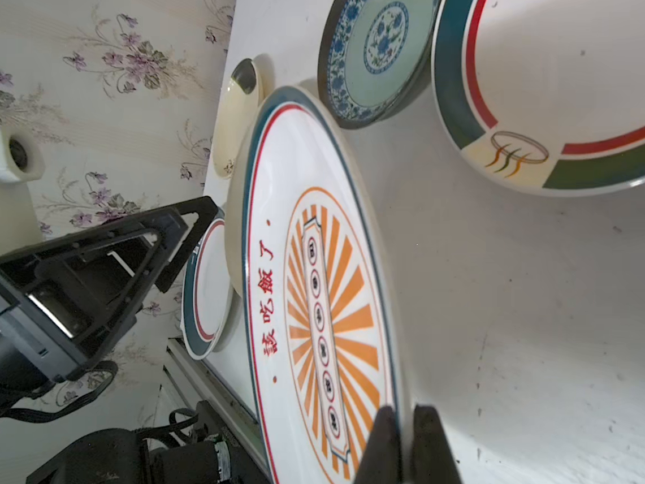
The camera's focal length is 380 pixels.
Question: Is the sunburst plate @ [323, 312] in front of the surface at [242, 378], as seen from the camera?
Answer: Yes.

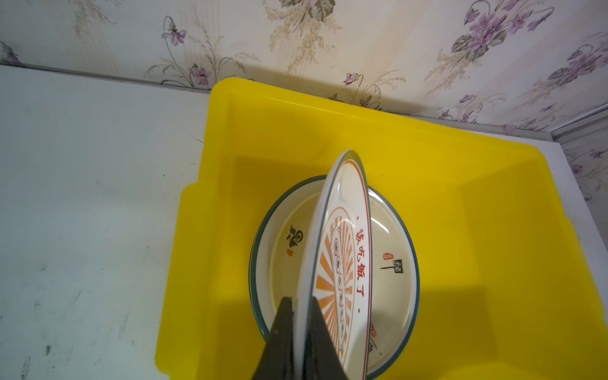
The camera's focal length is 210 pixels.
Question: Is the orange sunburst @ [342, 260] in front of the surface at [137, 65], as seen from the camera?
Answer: Yes.

